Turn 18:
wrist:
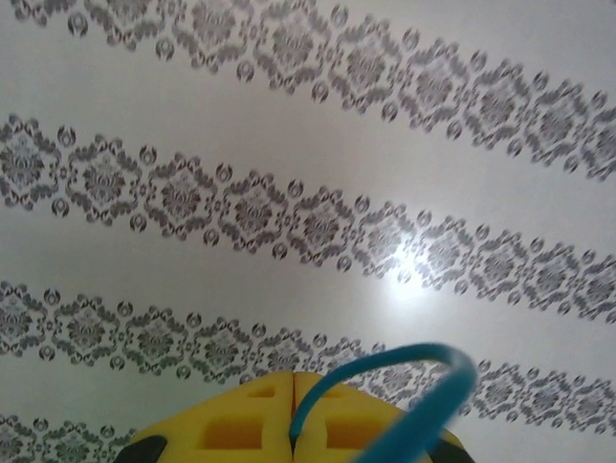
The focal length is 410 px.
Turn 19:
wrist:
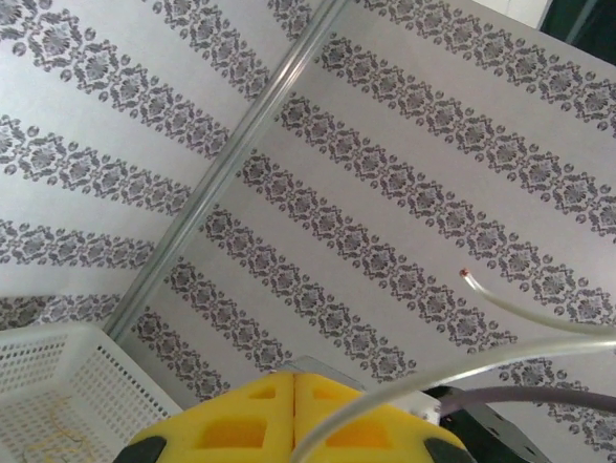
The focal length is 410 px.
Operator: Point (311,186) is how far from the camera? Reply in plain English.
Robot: From the viewpoint of this photo, point (311,186) is 30.9 inches away.
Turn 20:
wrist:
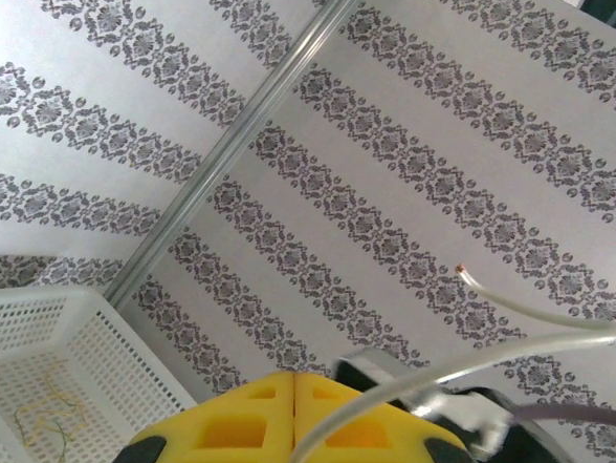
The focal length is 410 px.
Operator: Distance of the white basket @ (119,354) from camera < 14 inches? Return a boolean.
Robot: false
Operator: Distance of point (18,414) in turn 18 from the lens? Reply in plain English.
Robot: The camera sees point (18,414) in turn 18 at a depth of 14.2 inches.
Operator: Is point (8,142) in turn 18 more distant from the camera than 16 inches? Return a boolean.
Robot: false
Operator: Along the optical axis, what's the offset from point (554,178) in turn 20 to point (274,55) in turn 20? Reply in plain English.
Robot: The depth offset of point (274,55) in turn 20 relative to point (554,178) in turn 20 is 3.9 inches.
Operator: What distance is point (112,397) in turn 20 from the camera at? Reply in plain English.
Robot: Point (112,397) in turn 20 lies at roughly 24.5 inches from the camera.
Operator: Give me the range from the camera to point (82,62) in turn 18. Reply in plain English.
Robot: In camera coordinates, point (82,62) in turn 18 has a depth of 11.4 inches.
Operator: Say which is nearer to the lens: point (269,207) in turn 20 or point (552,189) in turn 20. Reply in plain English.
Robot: In the depth comparison of point (269,207) in turn 20 and point (552,189) in turn 20, the closer one is point (552,189) in turn 20.
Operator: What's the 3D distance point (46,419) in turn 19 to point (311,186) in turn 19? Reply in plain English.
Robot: The 3D distance between point (46,419) in turn 19 and point (311,186) in turn 19 comes to 22.5 inches.
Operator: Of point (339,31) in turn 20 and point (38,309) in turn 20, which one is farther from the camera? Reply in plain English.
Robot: Between point (38,309) in turn 20 and point (339,31) in turn 20, the object deeper in the scene is point (339,31) in turn 20.
